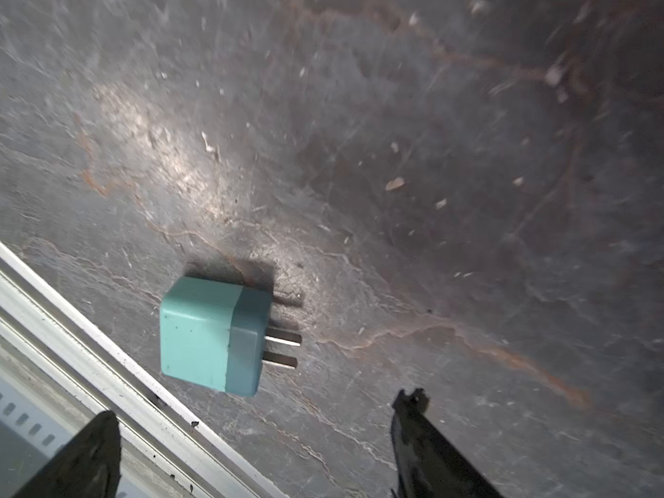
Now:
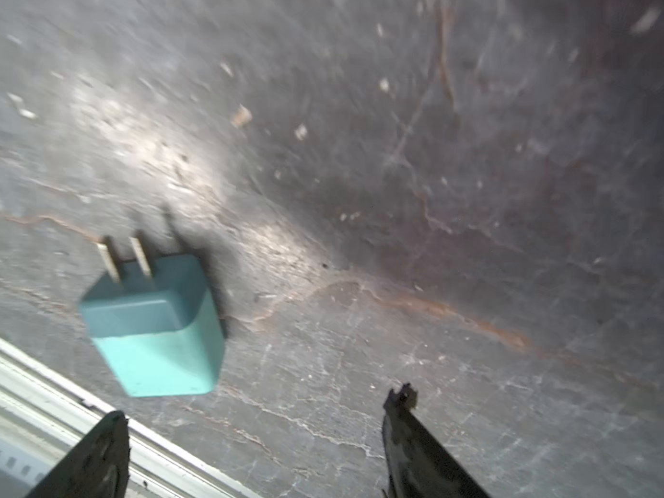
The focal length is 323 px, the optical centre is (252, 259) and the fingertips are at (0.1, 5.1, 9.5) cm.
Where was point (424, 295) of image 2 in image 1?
[508, 348]
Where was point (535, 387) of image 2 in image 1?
[584, 439]
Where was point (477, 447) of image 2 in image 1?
[522, 488]
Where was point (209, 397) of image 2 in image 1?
[287, 411]
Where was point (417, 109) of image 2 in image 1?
[539, 203]
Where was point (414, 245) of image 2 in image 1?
[511, 306]
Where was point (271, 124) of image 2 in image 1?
[418, 194]
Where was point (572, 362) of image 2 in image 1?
[620, 421]
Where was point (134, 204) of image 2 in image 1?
[278, 235]
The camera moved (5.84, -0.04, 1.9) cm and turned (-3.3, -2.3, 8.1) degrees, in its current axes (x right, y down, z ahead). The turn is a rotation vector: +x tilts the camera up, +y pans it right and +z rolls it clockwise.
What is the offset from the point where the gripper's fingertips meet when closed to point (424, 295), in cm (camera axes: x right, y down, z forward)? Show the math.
Match in image 1: (508, 348)
Lens distortion: small
Corrected for the turn = (508, 348) rotated by (3.3, 2.3, -8.1) degrees = (536, 293)
Parallax in x = 536 - 424 = 112 px
Pixels from centre = 536 - 252 = 284 px
Depth = (focal length · move right - pixels from centre · move ahead) / parallax = (323 · 5.84 - 284 · 1.9) / 112 = (1886.32 - 539.6) / 112 = 1346.72 / 112 = 12.0 cm
Right of the camera = (x - centre x) · depth / focal length = (424 - 252) · 12.0 / 323 = 6.4 cm
Down from the camera = (y - centre y) · depth / focal length = (295 - 259) · 12.0 / 323 = 1.3 cm
From the fingertips = (right, down, depth) - fingertips = (6.4, 1.3, 12.0) - (0.1, 5.1, 9.5) = (6.3, -3.8, 2.5) cm
Between the fingers? no
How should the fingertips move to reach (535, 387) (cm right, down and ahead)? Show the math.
Match in image 1: (584, 439)
Lens distortion: small
Corrected for the turn = (584, 439) rotated by (3.3, 2.3, -8.1) degrees = (624, 373)
Parallax in x = 624 - 535 = 89 px
Pixels from centre = 624 - 252 = 372 px
Depth = (focal length · move right - pixels from centre · move ahead) / parallax = (323 · 5.84 - 372 · 1.9) / 89 = (1886.32 - 706.8) / 89 = 1179.52 / 89 = 13.3 cm
Right of the camera ≈ 11.7 cm
Down from the camera ≈ 5.0 cm
From the fingertips = (right, down, depth) - fingertips = (11.7, 5.0, 13.3) - (0.1, 5.1, 9.5) = (11.6, -0.1, 3.8) cm
Between the fingers? no
